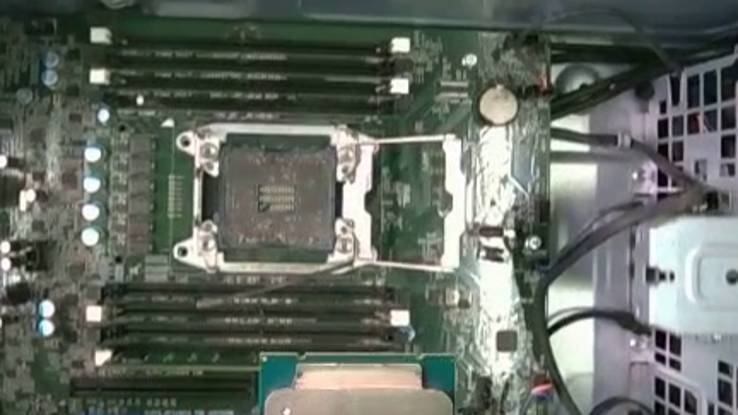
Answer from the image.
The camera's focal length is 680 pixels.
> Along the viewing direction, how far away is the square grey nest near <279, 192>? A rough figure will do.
14 inches
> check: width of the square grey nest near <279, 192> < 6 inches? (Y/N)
Y
